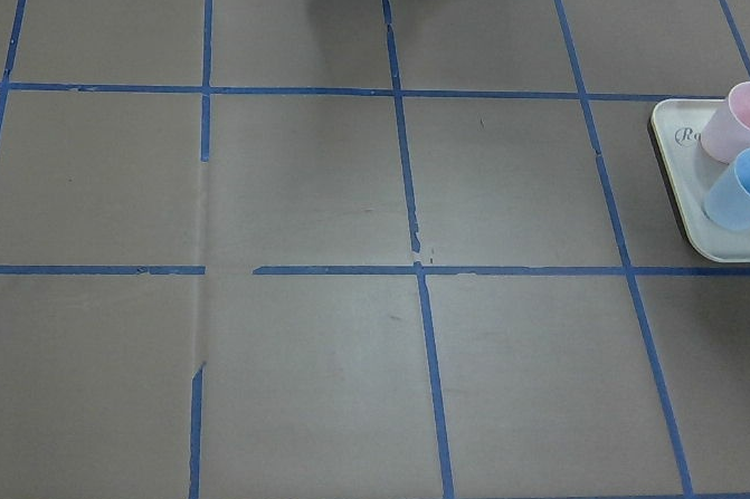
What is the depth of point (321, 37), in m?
1.026
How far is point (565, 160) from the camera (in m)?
0.944
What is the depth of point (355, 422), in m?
0.779
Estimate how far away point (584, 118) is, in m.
0.978
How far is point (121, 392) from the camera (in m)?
0.782
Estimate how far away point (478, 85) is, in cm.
99.3
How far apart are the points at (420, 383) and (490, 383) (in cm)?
7.2
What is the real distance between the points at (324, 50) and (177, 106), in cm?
20.8
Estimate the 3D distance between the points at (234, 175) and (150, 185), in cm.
9.8
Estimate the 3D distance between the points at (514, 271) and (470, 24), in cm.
35.3
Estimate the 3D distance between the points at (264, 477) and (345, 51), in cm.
52.6
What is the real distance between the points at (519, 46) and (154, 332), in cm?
59.9
